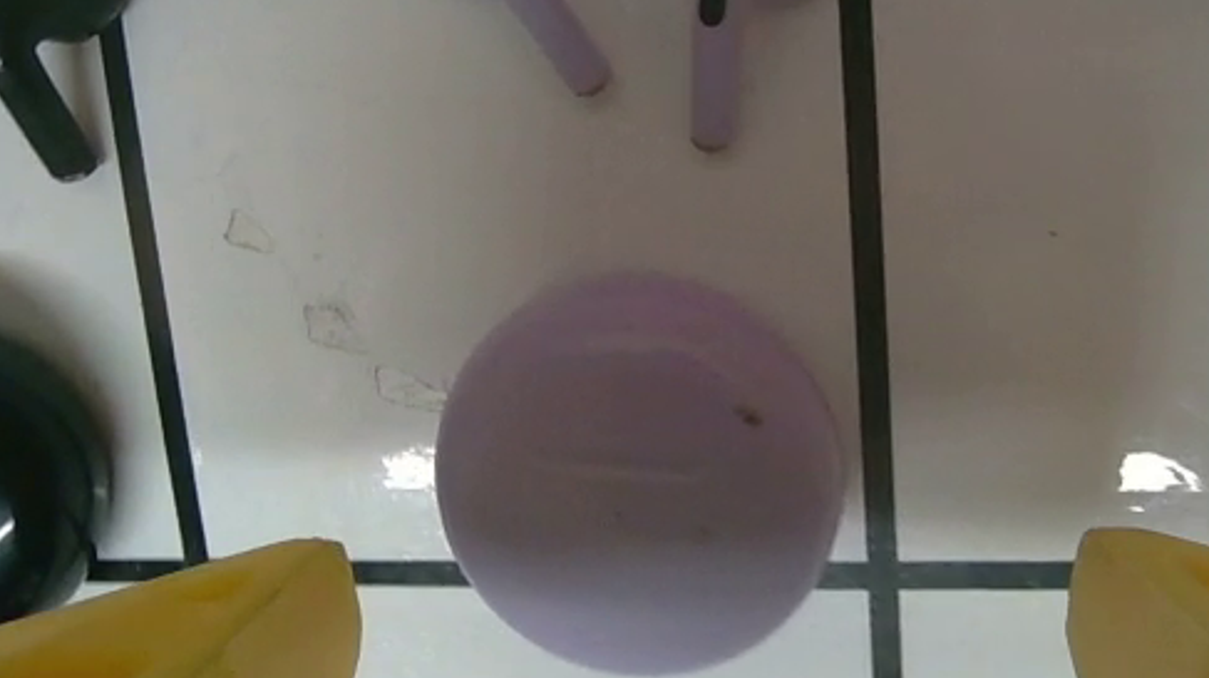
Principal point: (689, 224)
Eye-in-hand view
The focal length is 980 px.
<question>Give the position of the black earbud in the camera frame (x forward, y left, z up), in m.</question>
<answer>[0.125, 0.083, 0.025]</answer>
